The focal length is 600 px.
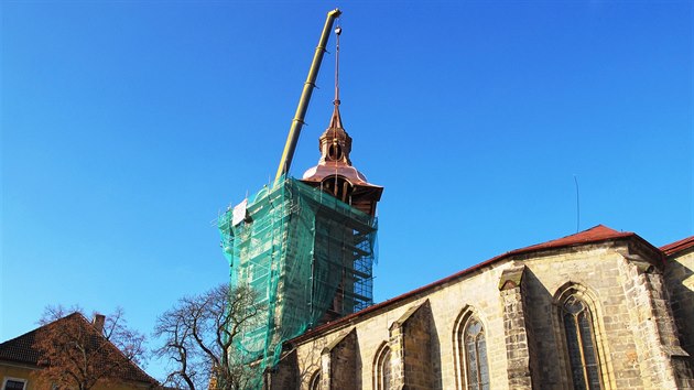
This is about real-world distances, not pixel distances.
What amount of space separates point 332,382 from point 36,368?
13.2 metres

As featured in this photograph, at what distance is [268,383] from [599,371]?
13464 millimetres

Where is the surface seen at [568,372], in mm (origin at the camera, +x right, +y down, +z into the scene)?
(6114, 4900, 16531)

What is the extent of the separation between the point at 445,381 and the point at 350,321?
5.65m

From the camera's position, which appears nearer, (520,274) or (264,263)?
(520,274)

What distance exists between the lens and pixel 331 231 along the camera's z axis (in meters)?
33.2

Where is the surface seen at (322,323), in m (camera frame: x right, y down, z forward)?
(-1.23, 6.36, 29.75)

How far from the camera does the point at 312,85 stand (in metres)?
42.8

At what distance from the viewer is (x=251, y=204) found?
33375 mm

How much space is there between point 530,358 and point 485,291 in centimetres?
305

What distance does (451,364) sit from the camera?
19016mm

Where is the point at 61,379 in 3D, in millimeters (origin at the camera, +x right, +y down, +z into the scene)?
(-10210, 6591, 21438)

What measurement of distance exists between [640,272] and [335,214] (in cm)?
1922

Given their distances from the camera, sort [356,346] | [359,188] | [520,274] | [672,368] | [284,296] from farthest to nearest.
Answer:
[359,188] > [284,296] > [356,346] > [520,274] > [672,368]

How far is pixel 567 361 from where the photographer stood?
1667 cm

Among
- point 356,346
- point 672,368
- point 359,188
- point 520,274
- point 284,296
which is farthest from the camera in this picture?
point 359,188

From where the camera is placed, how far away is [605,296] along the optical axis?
55.3ft

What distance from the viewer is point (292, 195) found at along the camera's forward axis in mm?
31500

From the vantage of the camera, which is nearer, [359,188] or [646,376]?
[646,376]

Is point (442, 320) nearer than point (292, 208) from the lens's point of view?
Yes

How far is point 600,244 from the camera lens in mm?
17547

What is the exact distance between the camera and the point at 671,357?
14.6 meters

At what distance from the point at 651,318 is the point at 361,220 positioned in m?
20.8
